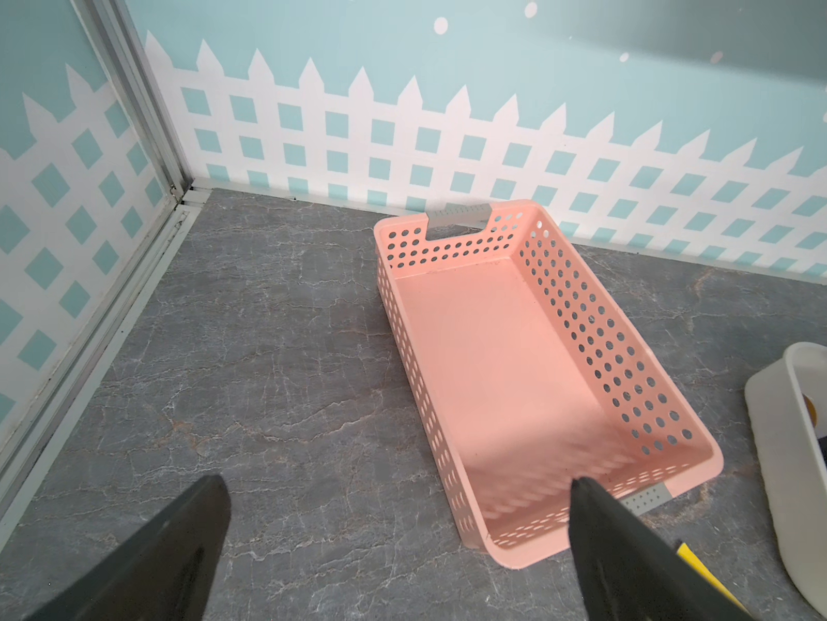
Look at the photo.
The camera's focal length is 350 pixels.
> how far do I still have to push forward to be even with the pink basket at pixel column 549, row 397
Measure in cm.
22.1
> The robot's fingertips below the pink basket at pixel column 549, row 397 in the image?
yes
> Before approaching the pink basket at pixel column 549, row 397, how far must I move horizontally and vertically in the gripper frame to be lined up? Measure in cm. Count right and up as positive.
[16.6, -16.2]
